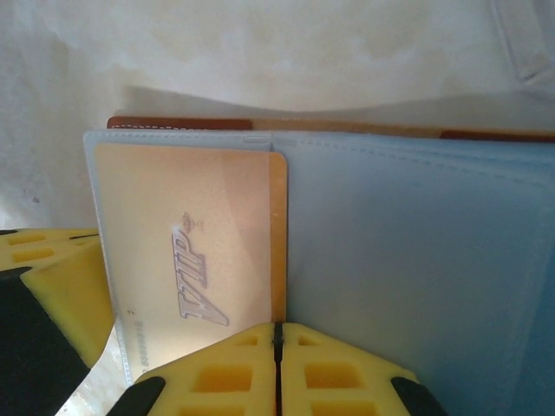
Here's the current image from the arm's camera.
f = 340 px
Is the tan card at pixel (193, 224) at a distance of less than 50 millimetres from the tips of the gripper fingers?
Yes
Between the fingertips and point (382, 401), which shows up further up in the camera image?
The fingertips
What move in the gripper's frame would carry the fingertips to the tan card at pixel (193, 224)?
22 millimetres to the left, then 31 millimetres up, then 10 millimetres forward
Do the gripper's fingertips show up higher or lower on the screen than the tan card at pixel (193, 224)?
Lower
